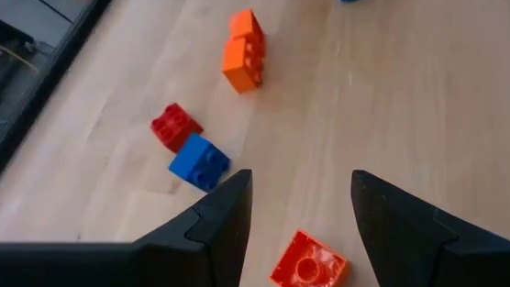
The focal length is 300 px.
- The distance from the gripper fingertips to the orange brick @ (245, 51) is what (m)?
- 0.164 m
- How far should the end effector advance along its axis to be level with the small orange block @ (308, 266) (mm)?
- 28 mm
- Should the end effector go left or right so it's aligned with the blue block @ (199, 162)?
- left
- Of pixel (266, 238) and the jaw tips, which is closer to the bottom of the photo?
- pixel (266, 238)
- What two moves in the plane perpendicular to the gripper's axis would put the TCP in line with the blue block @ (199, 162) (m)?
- left 0.062 m and down 0.032 m
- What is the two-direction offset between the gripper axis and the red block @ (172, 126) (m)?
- left 0.095 m and down 0.022 m
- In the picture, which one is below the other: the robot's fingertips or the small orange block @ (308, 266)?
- the small orange block @ (308, 266)
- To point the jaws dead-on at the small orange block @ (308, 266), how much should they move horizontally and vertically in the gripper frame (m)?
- right 0.008 m and down 0.063 m
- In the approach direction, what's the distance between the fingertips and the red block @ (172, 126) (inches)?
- 5.4 in
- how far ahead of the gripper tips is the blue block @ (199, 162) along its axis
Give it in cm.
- 9.0 cm
